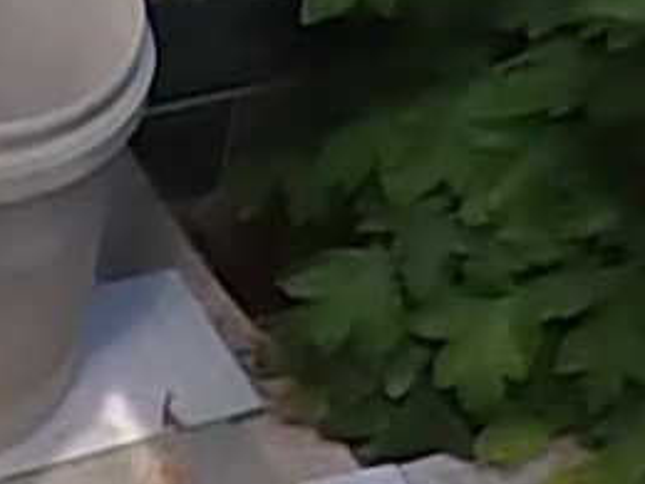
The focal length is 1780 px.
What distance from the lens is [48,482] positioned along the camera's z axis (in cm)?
155.0

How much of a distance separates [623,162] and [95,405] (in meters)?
0.511

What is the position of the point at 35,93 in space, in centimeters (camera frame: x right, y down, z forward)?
(-26.0, -13.5, 160.5)

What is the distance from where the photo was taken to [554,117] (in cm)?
155.9

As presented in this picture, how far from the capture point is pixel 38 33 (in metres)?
1.583

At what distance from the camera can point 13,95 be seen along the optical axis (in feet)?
5.159

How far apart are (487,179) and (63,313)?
0.397 m

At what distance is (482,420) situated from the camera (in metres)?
1.617

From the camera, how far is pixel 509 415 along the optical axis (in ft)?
5.300

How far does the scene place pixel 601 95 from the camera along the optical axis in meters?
1.461

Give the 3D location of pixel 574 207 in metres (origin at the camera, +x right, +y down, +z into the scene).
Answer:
(0.216, -0.031, 1.585)

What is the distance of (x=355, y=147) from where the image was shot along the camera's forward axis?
1.662 metres

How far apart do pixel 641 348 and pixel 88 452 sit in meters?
0.492

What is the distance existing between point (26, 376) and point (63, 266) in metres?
0.130

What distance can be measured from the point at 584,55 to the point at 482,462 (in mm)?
374

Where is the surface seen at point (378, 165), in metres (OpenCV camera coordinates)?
(0.049, -0.068, 1.602)

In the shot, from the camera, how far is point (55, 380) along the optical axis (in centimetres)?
151.6

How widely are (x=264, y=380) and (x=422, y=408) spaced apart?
0.620ft
